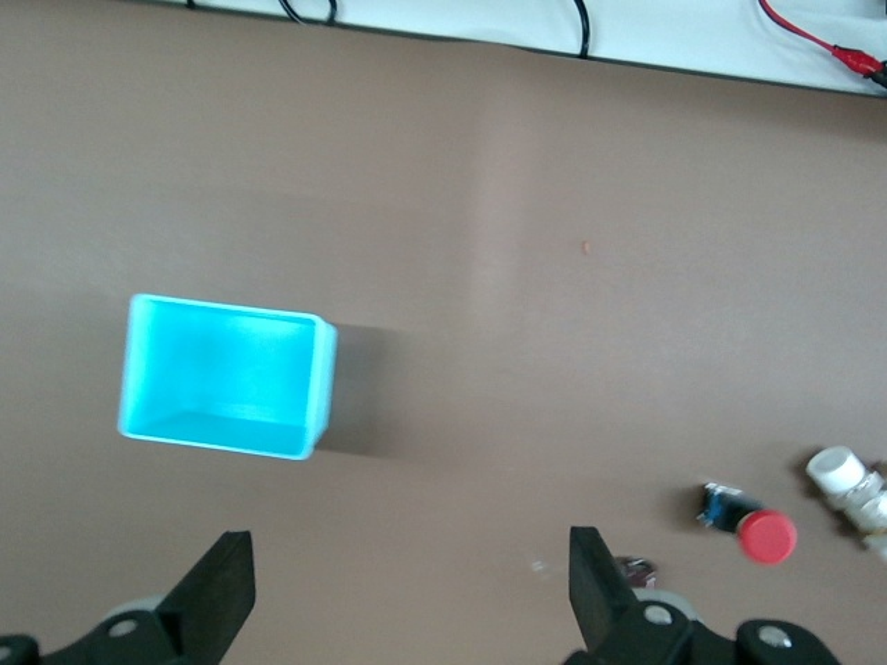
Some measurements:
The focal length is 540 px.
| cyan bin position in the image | (154, 414) |
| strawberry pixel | Strawberry not found. |
